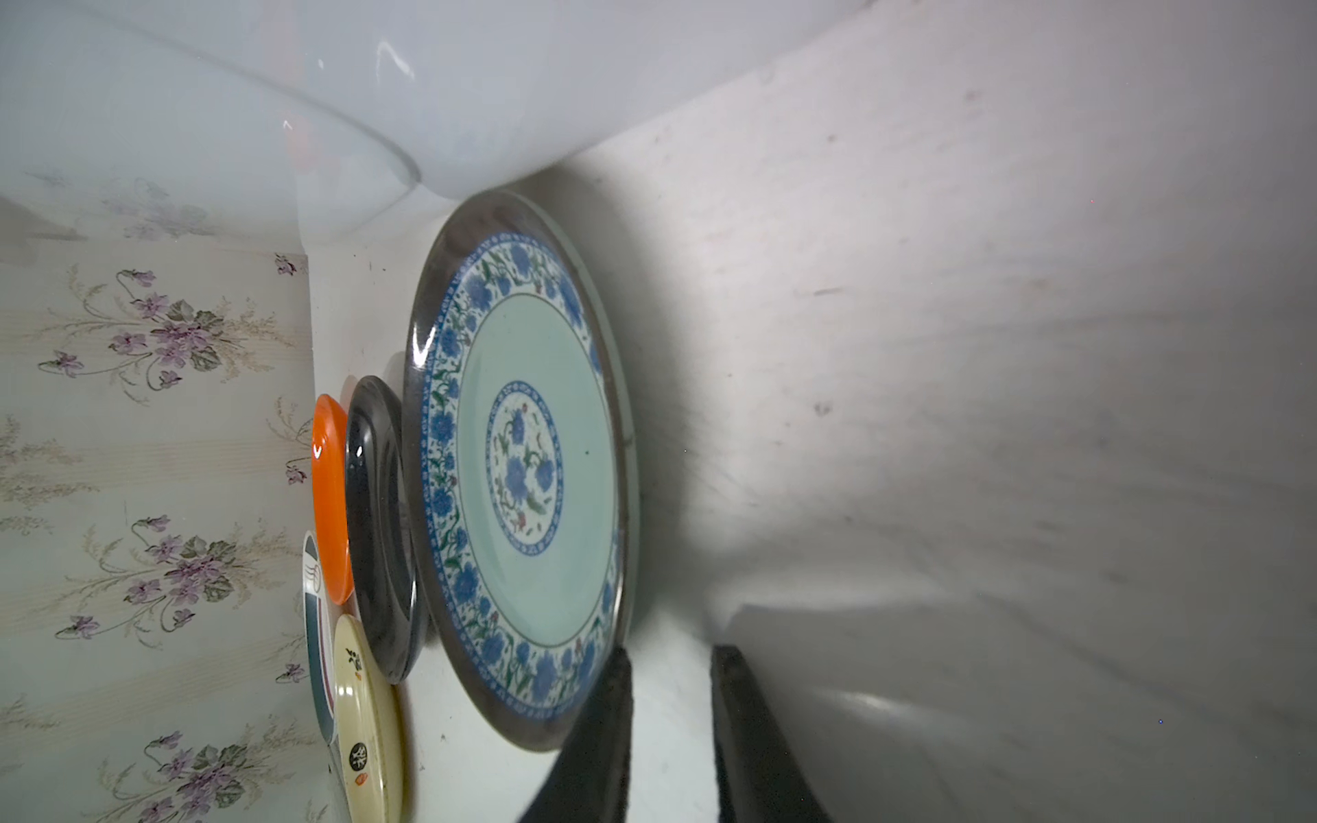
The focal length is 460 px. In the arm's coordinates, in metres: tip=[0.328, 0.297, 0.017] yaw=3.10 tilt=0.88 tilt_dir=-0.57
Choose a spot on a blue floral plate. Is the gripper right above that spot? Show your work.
Blue floral plate: at (518, 452)
Where the gripper would land: (665, 672)
Gap right in the image ≈ -0.072 m
Gap up in the image ≈ 0.034 m
Image right, in the arm's axes = (cos(yaw), sin(yaw)) = (cos(3.10), sin(3.10)) = (-0.999, 0.042)
Image up, in the arm's axes = (-sin(yaw), cos(yaw)) = (-0.042, -0.999)
Move = gap right × image right + gap up × image up = -0.072 × (-0.999, 0.042) + 0.034 × (-0.042, -0.999) = (0.070, -0.037) m
Goal = tip + move = (0.328, 0.297) + (0.070, -0.037) = (0.398, 0.260) m
Distance to move = √(0.070² + (-0.037)²) = 0.079 m
Lined up (within 0.02 m)? 0.079 ≥ 0.02, so no
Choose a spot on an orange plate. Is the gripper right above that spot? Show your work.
Orange plate: at (331, 418)
Where the gripper would land: (665, 672)
Gap right in the image ≈ -0.373 m
Gap up in the image ≈ 0.024 m
Image right, in the arm's axes = (cos(yaw), sin(yaw)) = (cos(3.10), sin(3.10)) = (-0.999, 0.042)
Image up, in the arm's axes = (-sin(yaw), cos(yaw)) = (-0.042, -0.999)
Move = gap right × image right + gap up × image up = -0.373 × (-0.999, 0.042) + 0.024 × (-0.042, -0.999) = (0.372, -0.040) m
Goal = tip + move = (0.328, 0.297) + (0.372, -0.040) = (0.700, 0.257) m
Distance to move = √(0.372² + (-0.040)²) = 0.374 m
Lined up (within 0.02 m)? 0.374 ≥ 0.02, so no
